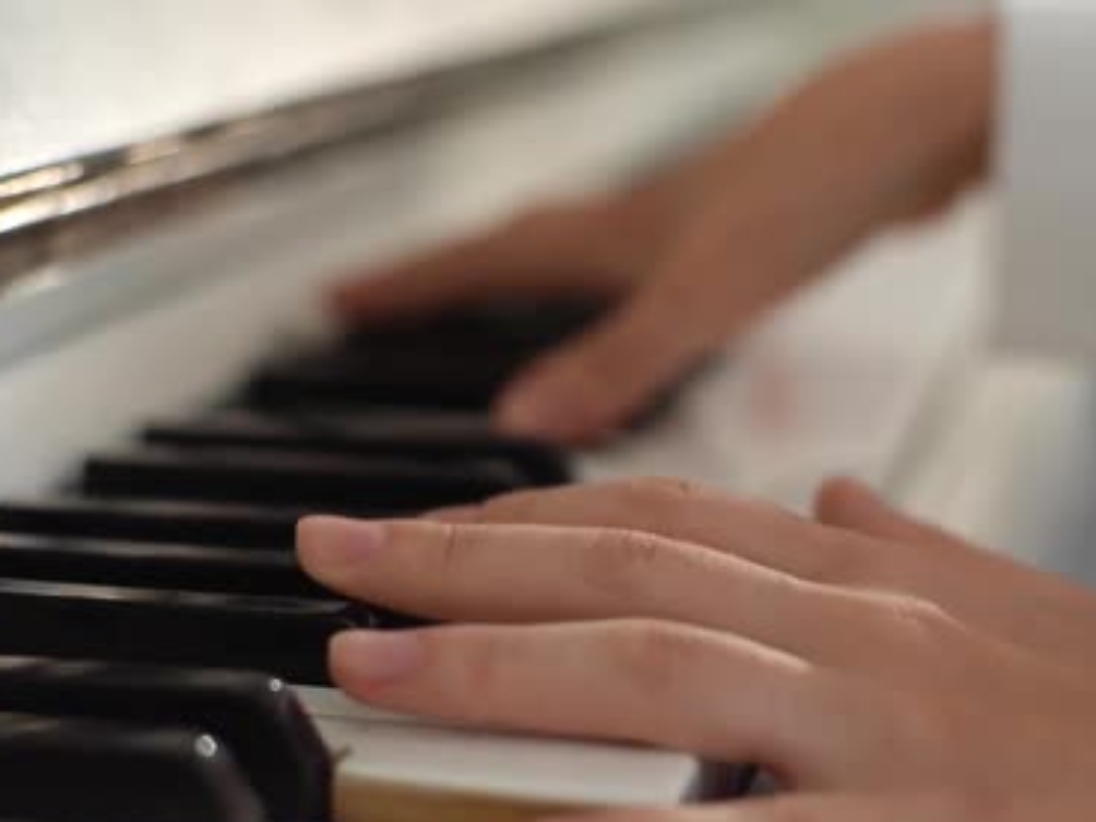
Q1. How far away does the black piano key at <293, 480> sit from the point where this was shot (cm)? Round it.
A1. Maybe 48 cm.

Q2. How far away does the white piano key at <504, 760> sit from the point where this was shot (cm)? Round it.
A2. Maybe 38 cm.

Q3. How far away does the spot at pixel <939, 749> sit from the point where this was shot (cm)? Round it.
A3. Maybe 39 cm.

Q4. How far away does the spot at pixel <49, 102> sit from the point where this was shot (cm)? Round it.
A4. Maybe 48 cm.

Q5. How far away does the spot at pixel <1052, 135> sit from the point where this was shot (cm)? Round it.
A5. Maybe 62 cm.

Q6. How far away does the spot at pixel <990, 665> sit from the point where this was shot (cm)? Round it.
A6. Maybe 41 cm.

